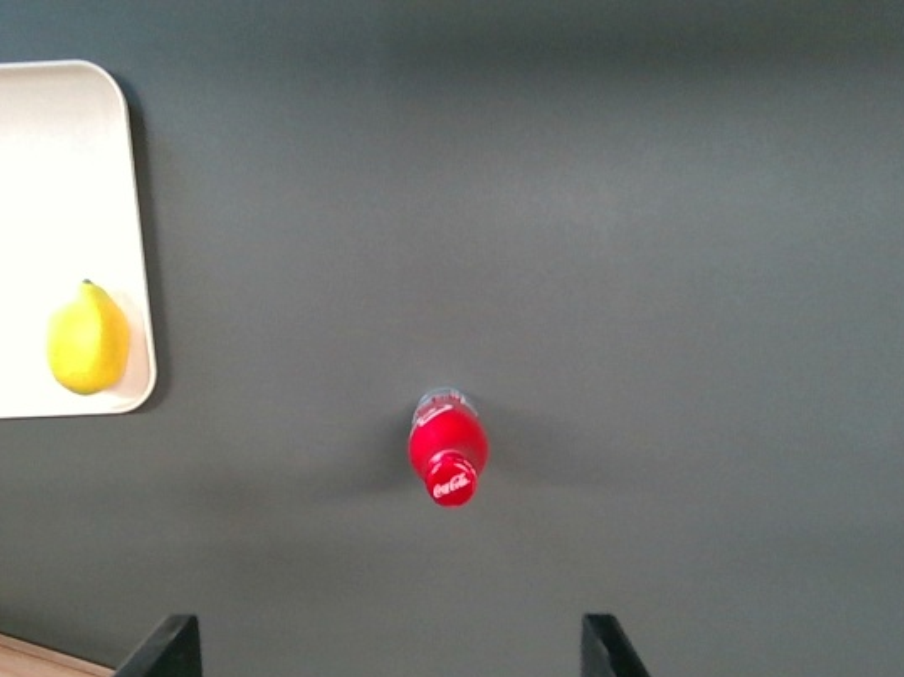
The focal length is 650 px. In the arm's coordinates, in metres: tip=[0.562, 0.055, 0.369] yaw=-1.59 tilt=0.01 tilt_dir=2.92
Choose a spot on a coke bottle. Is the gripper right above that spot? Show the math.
Coke bottle: at (447, 446)
Spot straight below the gripper: (412, 428)
Offset right in the image ≈ 0.021 m
Offset up in the image ≈ -0.002 m
Image right, in the arm's axes = (cos(yaw), sin(yaw)) = (cos(-1.59), sin(-1.59)) = (-0.019, -1.000)
Image up, in the arm's axes = (-sin(yaw), cos(yaw)) = (1.000, -0.019)
Move = offset right × image right + offset up × image up = 0.021 × (-0.019, -1.000) + (-0.002) × (1.000, -0.019) = (-0.002, -0.021) m
Target = tip + move = (0.562, 0.055) + (-0.002, -0.021) = (0.560, 0.034) m
Distance to move = √((-0.002)² + (-0.021)²) = 0.021 m
Lined up (within 0.02 m)? 0.021 ≥ 0.02, so no
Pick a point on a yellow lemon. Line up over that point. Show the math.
Yellow lemon: at (88, 338)
Spot straight below the gripper: (412, 428)
Offset right in the image ≈ -0.239 m
Offset up in the image ≈ 0.059 m
Image right, in the arm's axes = (cos(yaw), sin(yaw)) = (cos(-1.59), sin(-1.59)) = (-0.019, -1.000)
Image up, in the arm's axes = (-sin(yaw), cos(yaw)) = (1.000, -0.019)
Move = offset right × image right + offset up × image up = -0.239 × (-0.019, -1.000) + 0.059 × (1.000, -0.019) = (0.064, 0.238) m
Target = tip + move = (0.562, 0.055) + (0.064, 0.238) = (0.626, 0.293) m
Distance to move = √(0.064² + 0.238²) = 0.246 m
Already lined up (within 0.02 m)? 0.246 ≥ 0.02, so no
